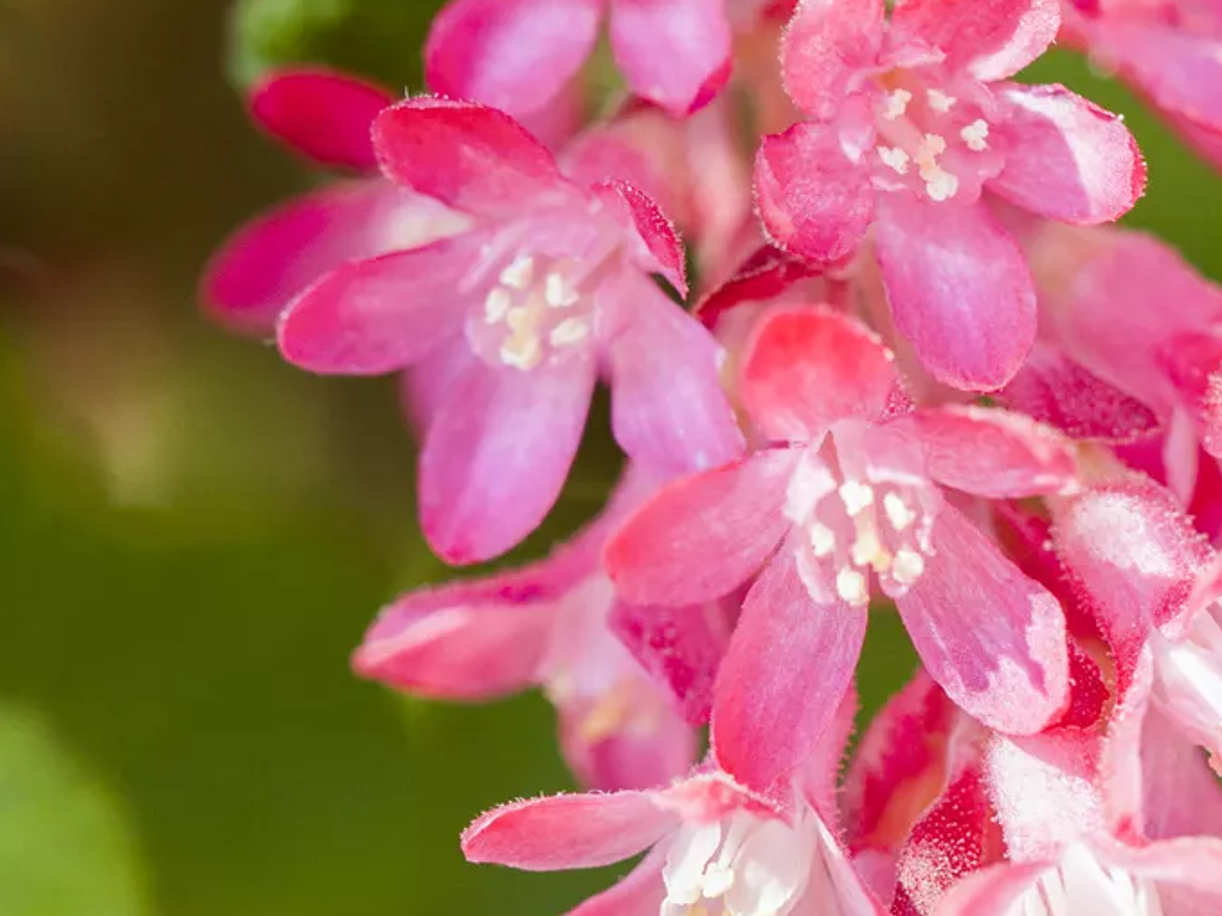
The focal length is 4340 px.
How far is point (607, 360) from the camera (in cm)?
10.4
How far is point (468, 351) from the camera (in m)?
0.105
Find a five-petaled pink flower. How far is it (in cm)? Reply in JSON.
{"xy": [517, 323], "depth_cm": 10.3}
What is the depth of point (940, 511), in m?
0.098
